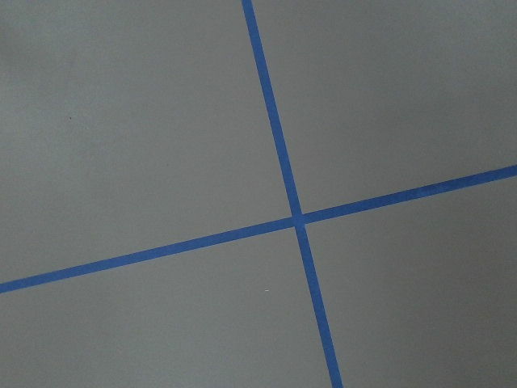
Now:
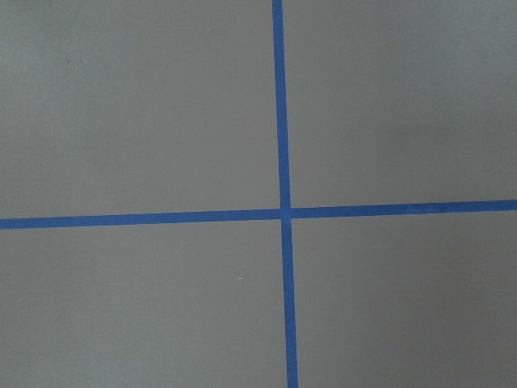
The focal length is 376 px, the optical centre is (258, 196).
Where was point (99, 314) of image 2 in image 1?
[141, 347]
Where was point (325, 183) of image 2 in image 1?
[331, 183]
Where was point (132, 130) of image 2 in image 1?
[139, 170]
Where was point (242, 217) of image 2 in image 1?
[257, 231]
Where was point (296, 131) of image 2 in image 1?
[292, 139]
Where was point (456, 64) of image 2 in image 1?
[438, 41]
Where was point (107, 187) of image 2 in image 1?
[126, 228]
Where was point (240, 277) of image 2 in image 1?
[266, 290]
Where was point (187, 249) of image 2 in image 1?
[211, 272]
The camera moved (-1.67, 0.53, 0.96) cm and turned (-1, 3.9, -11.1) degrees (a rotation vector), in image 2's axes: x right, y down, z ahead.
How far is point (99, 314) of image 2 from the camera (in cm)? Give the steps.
Match in image 1: (141, 347)
Lens distortion: small
Without the rotation = (141, 347) rotated by (1, -3.9, 11.1) degrees = (86, 315)
Parallax in x = 86 - 99 = -13 px
Pixels from centre = 86 - 258 = -172 px
Depth = (focal length × move right - pixels from centre × move ahead) / parallax = (376 × (-1.67) - (-172) × 0.96) / (-13) = (-627.92 - (-165.12)) / (-13) = -462.8 / (-13) = 35.6 cm
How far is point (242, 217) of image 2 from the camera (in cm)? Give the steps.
Match in image 1: (257, 231)
Lens distortion: small
Without the rotation = (257, 231) rotated by (1, -3.9, 11.1) degrees = (225, 221)
Parallax in x = 225 - 242 = -17 px
Pixels from centre = 225 - 258 = -33 px
Depth = (focal length × move right - pixels from centre × move ahead) / parallax = (376 × (-1.67) - (-33) × 0.96) / (-17) = (-627.92 - (-31.68)) / (-17) = -596.24 / (-17) = 35.1 cm
